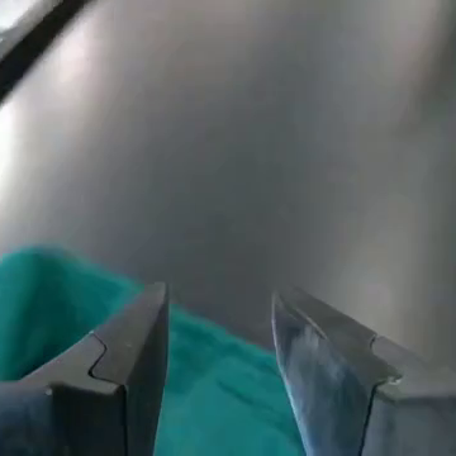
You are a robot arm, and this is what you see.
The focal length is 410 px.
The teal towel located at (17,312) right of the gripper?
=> No
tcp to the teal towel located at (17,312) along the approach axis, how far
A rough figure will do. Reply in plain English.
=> Something like 73 millimeters.
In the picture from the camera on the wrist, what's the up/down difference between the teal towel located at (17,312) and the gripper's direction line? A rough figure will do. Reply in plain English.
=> Go 47 millimeters down.
